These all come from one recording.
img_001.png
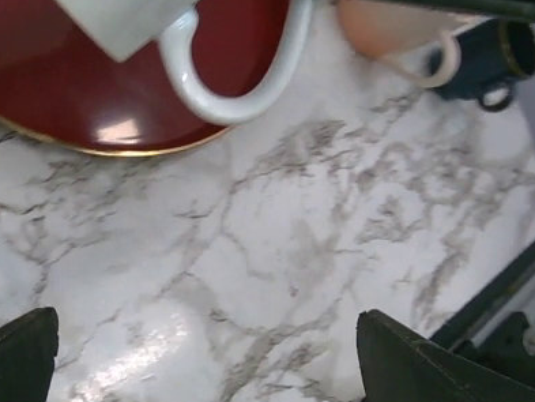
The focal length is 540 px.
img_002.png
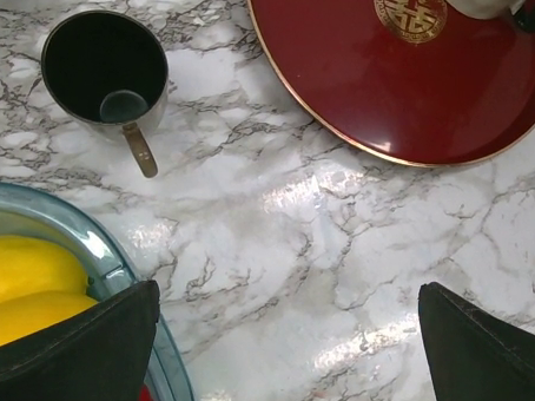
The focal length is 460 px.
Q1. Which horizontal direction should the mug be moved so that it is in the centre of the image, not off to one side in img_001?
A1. left

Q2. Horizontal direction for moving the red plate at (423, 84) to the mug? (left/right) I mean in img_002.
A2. left

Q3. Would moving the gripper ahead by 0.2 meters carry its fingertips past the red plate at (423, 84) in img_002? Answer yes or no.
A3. no

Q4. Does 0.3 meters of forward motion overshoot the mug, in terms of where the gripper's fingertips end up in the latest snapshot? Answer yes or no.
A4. yes

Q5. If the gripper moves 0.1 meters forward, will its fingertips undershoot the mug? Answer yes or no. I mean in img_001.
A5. yes

